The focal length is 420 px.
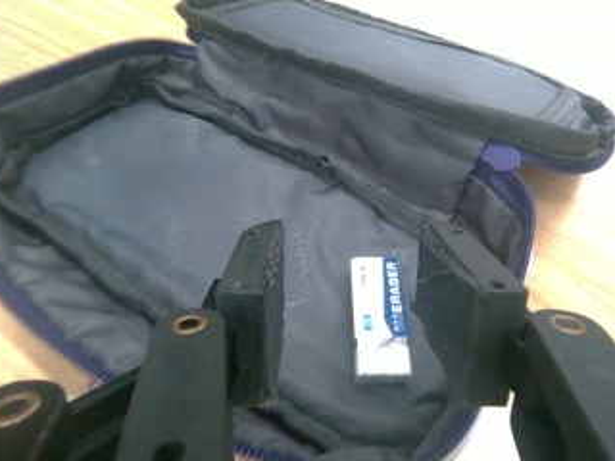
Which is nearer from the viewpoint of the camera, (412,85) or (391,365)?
(391,365)

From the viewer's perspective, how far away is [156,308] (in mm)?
145

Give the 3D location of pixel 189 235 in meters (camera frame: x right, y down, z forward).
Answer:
(-0.048, 0.002, 0.172)

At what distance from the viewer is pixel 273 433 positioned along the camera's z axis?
0.13 m

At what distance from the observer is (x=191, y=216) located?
0.582 feet

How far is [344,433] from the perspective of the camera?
0.415 ft

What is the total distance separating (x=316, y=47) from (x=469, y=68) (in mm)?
73

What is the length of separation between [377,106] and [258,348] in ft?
0.43

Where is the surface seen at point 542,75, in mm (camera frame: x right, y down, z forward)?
(114, -75, 199)

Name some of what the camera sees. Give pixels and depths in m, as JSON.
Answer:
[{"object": "eraser", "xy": [381, 317], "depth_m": 0.138}]

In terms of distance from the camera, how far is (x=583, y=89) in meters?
0.23

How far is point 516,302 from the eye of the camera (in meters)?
0.07

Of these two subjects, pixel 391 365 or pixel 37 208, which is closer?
pixel 391 365

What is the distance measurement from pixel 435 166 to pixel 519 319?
0.10m

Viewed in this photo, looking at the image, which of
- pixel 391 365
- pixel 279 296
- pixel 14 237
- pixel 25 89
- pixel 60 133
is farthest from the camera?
pixel 60 133

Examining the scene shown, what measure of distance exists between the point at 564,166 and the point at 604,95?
119 millimetres

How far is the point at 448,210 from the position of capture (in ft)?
0.56

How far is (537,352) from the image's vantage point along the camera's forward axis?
6.3 cm
